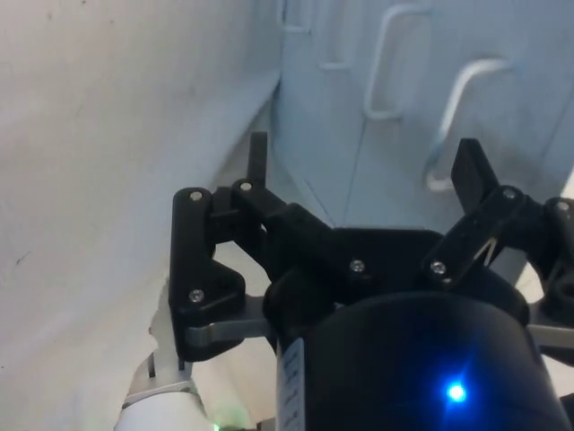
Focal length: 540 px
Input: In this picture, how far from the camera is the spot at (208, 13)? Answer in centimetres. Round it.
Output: It's roughly 47 cm from the lens.
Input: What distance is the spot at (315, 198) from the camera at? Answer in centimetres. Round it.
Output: About 49 cm from the camera.
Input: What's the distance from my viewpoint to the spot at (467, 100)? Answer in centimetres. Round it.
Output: Looks like 27 cm.
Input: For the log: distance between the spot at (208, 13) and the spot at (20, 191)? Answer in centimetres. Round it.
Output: Best guess: 24 cm.
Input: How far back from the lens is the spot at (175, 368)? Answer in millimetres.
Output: I'd estimate 753 mm.
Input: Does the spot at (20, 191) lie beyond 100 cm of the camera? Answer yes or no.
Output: No
